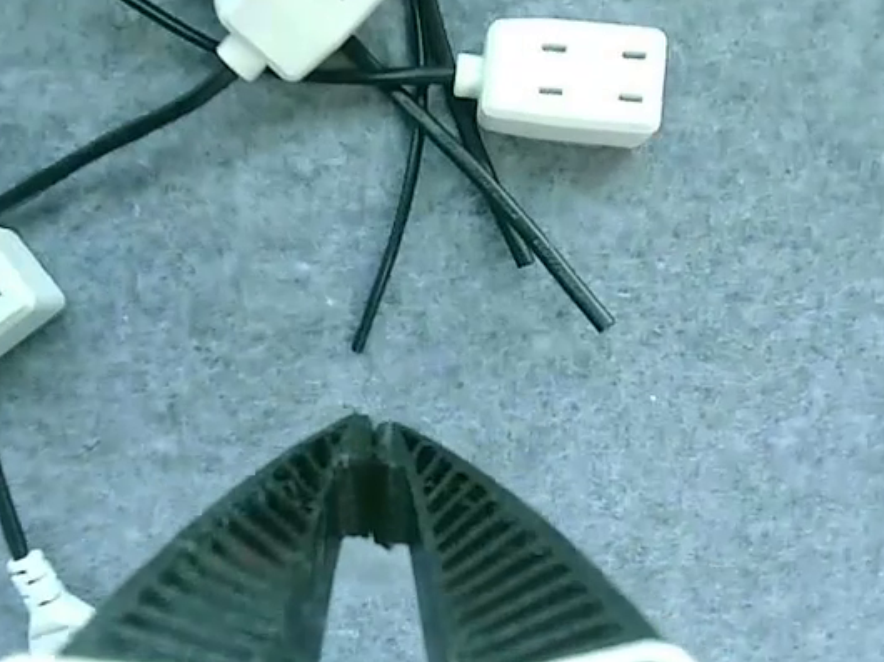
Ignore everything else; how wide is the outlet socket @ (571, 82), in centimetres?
roughly 3 centimetres
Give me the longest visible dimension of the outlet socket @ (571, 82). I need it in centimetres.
roughly 6 centimetres
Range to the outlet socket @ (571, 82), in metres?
roughly 0.21 metres
